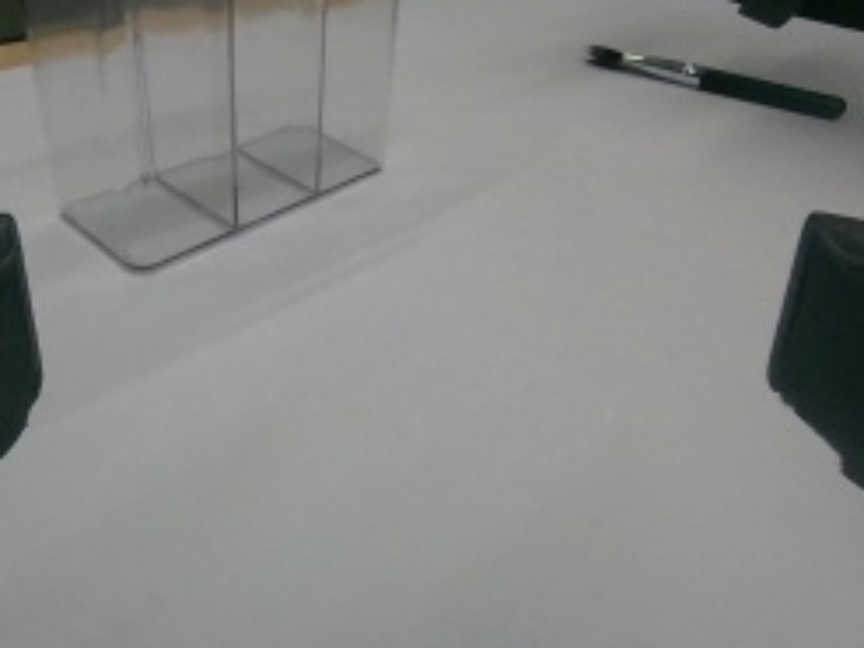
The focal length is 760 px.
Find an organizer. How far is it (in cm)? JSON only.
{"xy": [211, 22], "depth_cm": 23.5}
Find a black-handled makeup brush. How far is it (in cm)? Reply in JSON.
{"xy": [816, 103], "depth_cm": 41.7}
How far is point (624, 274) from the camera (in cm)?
27.9
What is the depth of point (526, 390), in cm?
22.4
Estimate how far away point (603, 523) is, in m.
0.185
